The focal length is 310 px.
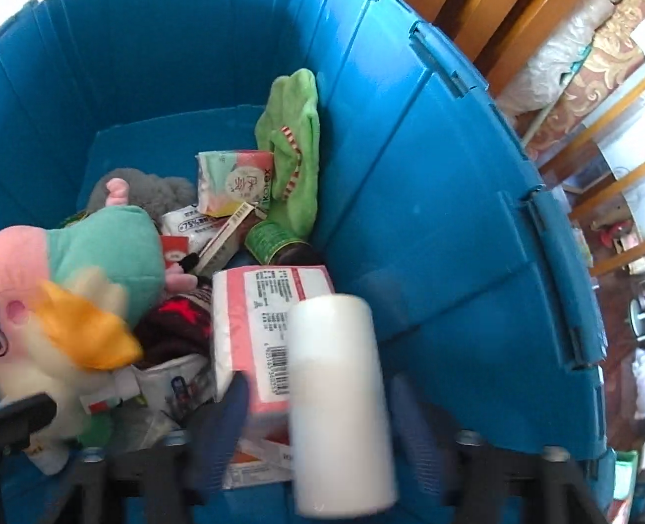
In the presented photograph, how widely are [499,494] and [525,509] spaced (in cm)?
1.7

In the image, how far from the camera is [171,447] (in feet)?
0.210

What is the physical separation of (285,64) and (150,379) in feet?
1.293

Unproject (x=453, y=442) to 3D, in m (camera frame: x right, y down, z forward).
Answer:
(0.037, 0.050, 0.069)

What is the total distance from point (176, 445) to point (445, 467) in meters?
0.072

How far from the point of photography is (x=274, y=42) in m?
0.328

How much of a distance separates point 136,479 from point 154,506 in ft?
0.046

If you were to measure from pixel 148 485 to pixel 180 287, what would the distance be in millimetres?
195

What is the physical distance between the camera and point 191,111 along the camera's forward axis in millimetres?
413

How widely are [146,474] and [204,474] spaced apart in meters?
0.016

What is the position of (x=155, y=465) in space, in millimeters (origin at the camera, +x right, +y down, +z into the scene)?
(-43, 50, 56)

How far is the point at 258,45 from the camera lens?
33.1 cm

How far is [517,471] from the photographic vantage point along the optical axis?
0.179ft

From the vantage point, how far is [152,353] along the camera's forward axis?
0.668ft

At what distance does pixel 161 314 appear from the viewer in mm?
209

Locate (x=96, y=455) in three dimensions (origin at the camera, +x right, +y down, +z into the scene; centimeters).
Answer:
(-6.4, 5.1, 5.5)

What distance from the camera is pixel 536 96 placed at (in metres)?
0.549

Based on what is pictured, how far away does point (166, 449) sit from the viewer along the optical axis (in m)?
0.063
